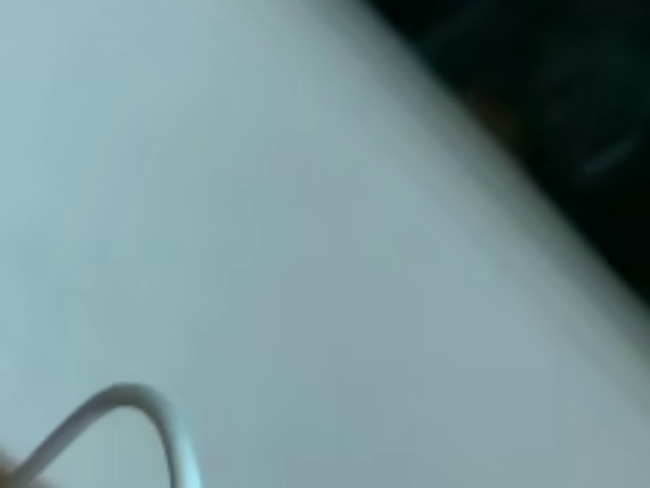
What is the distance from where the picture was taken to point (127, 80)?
1.710ft

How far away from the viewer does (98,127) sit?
20.93 inches

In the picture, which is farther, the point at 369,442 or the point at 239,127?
the point at 369,442

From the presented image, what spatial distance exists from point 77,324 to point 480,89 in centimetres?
29.2

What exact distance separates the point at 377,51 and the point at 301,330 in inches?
7.13

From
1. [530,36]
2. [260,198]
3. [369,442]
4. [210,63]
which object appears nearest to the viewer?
[210,63]

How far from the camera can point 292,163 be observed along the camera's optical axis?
554mm

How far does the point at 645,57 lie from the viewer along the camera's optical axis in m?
0.618

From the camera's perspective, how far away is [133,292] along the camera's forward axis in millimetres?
583

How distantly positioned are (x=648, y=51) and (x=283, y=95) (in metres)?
0.238

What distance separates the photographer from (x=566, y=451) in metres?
0.666

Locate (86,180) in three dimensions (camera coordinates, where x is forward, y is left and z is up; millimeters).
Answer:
(546, 140, 37)

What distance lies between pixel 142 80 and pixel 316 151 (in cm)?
10.6

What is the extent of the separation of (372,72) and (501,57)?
0.362 feet

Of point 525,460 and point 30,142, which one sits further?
point 525,460

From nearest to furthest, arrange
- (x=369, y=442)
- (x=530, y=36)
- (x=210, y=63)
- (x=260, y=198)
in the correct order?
(x=210, y=63)
(x=260, y=198)
(x=530, y=36)
(x=369, y=442)

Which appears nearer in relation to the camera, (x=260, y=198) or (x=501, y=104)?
(x=260, y=198)

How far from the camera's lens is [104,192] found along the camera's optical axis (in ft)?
1.805

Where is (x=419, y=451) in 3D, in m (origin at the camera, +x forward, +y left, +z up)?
(0.653, -0.060, -0.138)

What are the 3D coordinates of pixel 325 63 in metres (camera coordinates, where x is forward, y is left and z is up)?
(0.528, 0.002, 0.099)

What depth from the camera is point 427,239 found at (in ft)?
1.920

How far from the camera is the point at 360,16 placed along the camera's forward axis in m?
0.531

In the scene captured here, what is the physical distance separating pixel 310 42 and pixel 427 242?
0.471 feet
